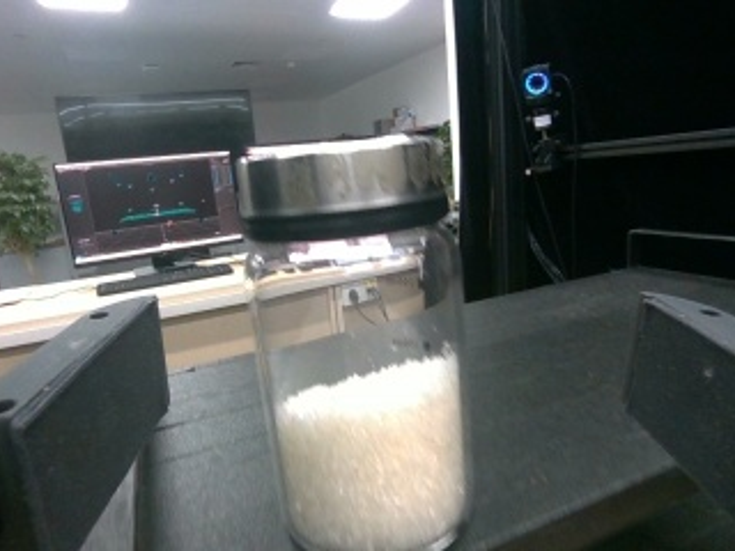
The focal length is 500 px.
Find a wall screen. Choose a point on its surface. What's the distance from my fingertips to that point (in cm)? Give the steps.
Where the fingertips would meet: at (396, 309), depth ≈ 11.4 cm
Wall screen: at (152, 127), depth ≈ 451.8 cm
Ahead = object depth - fingertip depth = 451.8 - 11.4 = 440.4 cm
Right of the fingertips ≈ -184.1 cm
Down from the fingertips ≈ -136.0 cm
Straight-line distance = √(ahead² + right² + down²) = √(440.4² + (-184.1)² + (-136.0)²) = 496.3 cm
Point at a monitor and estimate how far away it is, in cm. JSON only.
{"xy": [150, 207], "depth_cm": 162.4}
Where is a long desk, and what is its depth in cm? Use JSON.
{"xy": [40, 301], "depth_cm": 145.4}
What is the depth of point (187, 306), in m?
1.358
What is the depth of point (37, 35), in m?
3.604
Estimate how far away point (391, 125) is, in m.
4.771
